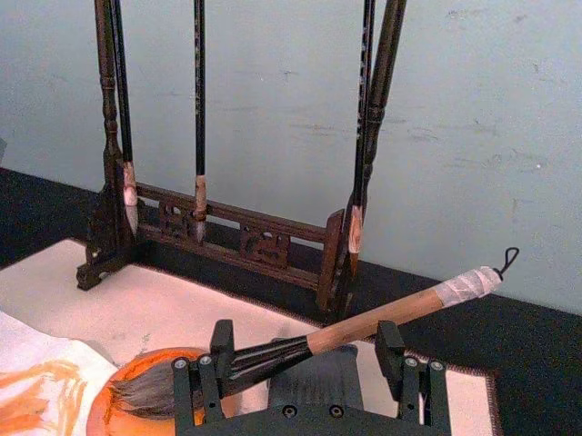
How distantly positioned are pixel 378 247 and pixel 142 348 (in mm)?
298

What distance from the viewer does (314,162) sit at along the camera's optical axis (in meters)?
0.455

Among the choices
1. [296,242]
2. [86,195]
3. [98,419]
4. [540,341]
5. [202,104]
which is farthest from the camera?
[86,195]

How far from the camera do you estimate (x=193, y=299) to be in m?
0.368

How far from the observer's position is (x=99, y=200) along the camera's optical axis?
1.189 ft

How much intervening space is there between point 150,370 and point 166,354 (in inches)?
1.66

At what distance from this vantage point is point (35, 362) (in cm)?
27.8

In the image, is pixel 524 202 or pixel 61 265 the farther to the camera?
pixel 61 265

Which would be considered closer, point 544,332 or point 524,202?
point 544,332

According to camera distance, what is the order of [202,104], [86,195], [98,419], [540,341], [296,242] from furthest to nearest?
[86,195] > [296,242] > [540,341] > [202,104] > [98,419]

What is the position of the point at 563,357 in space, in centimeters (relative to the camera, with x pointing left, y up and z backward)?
(-25.2, -12.8, -32.6)

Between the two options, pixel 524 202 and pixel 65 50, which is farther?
pixel 65 50

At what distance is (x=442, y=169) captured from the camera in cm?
40.0

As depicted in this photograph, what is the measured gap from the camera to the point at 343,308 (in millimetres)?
307

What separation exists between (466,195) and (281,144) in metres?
0.230

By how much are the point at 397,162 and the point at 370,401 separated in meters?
0.259

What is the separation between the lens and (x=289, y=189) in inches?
18.97

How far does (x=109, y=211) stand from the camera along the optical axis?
37.0 cm

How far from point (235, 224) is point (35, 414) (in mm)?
332

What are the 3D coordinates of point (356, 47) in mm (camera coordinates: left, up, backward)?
(-74, 186, -388)

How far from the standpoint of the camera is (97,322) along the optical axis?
1.088ft

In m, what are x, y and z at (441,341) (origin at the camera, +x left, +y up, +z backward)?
(-0.144, -0.117, -0.336)

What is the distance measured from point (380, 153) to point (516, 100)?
0.467ft
